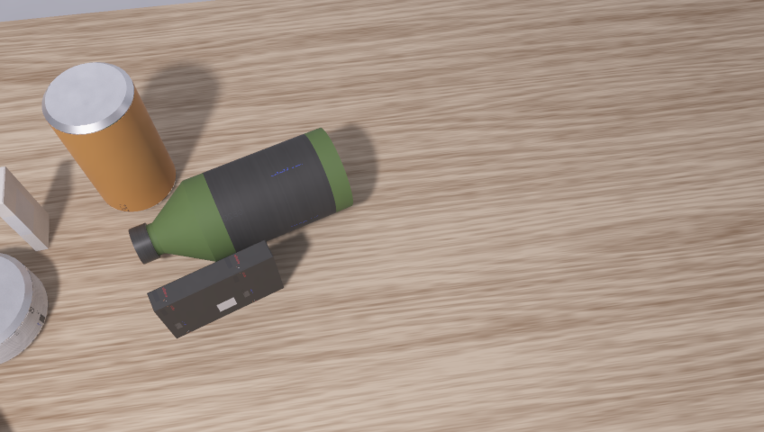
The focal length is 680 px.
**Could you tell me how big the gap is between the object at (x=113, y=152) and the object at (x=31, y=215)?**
~4.6 centimetres.

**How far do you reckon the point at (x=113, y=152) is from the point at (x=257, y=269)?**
~13.9 centimetres.

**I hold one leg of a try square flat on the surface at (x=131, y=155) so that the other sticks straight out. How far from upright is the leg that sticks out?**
~90°.

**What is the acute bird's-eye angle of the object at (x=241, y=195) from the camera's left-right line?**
~26°.

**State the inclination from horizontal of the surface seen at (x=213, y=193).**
~5°.

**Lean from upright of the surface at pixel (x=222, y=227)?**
~41°.

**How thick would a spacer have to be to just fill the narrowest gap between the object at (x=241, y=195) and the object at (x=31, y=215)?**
~8.1 centimetres.

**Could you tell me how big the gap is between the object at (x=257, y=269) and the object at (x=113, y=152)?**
~10.3 centimetres.

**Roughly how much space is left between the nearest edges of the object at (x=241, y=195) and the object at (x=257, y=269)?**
~1.6 centimetres.

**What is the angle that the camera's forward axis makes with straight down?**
~29°.

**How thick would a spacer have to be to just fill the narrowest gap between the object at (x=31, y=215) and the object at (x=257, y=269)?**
~12.8 centimetres.

